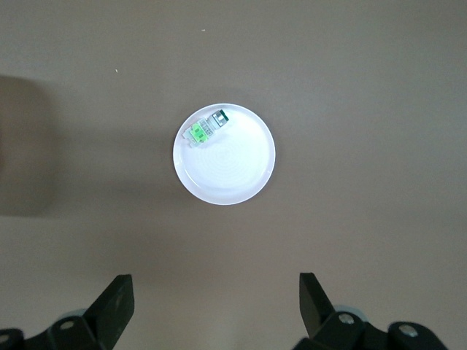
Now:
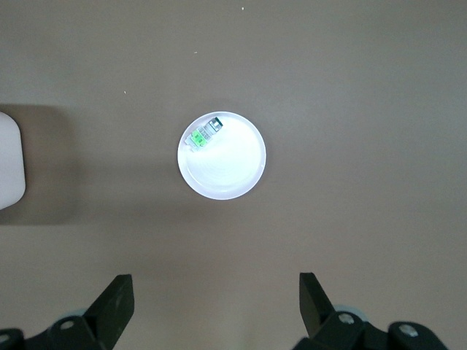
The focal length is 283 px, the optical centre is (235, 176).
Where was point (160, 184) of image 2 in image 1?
[150, 181]
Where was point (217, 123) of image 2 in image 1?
[221, 117]
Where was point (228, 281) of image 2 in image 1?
[219, 292]
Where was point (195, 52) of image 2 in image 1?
[204, 30]
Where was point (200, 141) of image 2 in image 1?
[200, 136]
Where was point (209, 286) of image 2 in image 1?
[197, 296]
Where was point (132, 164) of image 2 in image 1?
[120, 155]
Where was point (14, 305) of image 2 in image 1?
out of view
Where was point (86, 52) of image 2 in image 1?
[72, 16]
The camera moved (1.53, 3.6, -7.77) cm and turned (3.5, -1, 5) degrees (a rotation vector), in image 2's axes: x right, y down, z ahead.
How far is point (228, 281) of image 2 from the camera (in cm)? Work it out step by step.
Match in image 1: (219, 292)
Lens distortion: small
Corrected for the turn = (219, 292) rotated by (-3.5, 1, -5) degrees = (235, 313)
Disparity in y = 313 - 281 = 32 px
Pixels from centre = 313 - 176 = 137 px
Depth = (focal length * move down - pixels from centre * move ahead) / disparity = (283 * 3.6 - 137 * (-7.77)) / 32 = (1018.8 - (-1064.49)) / 32 = 2083.29 / 32 = 65.1 cm
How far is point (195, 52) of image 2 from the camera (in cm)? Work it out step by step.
Match in image 1: (204, 30)
Lens distortion: small
Corrected for the turn = (204, 30) rotated by (-3.5, 1, -5) degrees = (198, 54)
Disparity in x = 198 - 195 = 3 px, too small to triangulate
Depth by eye ~ 57.4 cm
